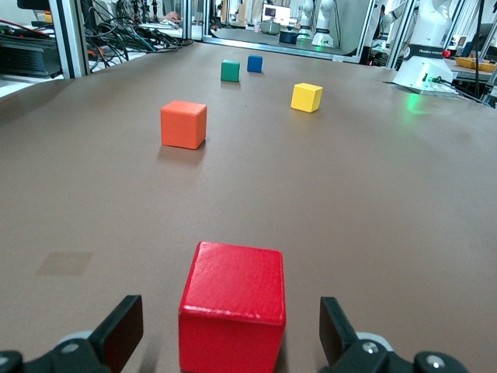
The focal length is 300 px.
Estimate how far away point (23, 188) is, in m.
0.281
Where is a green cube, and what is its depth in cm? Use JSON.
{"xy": [230, 67], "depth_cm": 82.3}
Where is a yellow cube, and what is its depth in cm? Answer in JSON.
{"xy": [306, 99], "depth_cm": 63.5}
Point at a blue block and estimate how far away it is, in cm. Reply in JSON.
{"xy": [254, 65], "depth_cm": 104.3}
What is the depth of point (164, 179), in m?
0.326
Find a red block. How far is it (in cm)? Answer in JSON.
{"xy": [231, 307], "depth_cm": 13.7}
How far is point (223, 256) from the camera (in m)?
0.162
